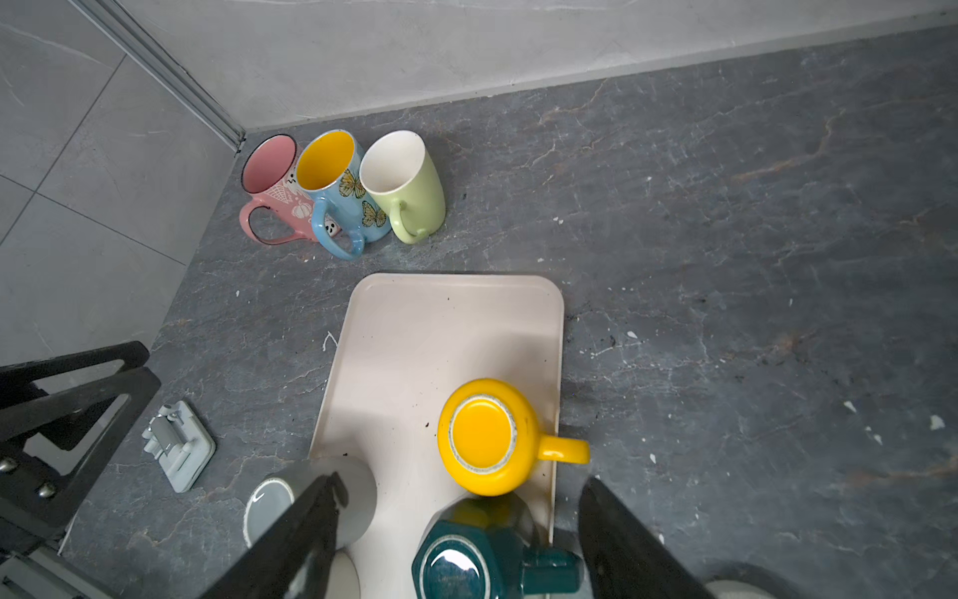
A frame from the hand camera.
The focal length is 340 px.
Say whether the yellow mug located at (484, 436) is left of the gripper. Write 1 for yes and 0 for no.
0
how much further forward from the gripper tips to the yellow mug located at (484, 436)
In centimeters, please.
11.8 centimeters.
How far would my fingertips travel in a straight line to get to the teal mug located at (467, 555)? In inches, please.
6.1 inches.
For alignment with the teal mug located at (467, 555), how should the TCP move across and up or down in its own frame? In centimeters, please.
0.8 centimeters right / 14.2 centimeters down.
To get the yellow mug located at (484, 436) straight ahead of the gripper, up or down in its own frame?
Down.
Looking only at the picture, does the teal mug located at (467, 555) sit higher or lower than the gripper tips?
Lower.
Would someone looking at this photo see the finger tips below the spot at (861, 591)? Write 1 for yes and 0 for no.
0.
